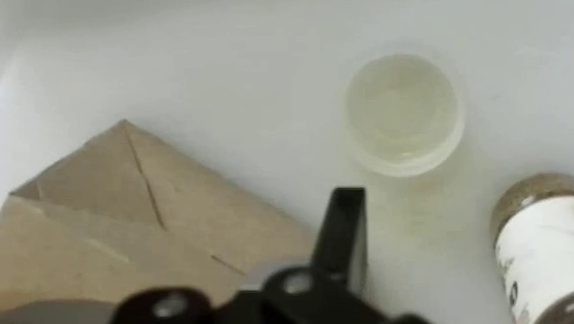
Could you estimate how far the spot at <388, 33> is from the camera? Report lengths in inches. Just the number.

9.8

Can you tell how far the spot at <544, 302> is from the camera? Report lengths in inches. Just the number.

7.5

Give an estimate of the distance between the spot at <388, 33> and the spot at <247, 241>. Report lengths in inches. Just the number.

3.5

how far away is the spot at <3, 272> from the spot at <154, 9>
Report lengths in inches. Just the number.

4.0

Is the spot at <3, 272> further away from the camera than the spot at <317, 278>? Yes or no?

yes

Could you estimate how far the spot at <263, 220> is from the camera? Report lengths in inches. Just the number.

10.5

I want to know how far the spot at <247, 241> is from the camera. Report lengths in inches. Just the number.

10.1

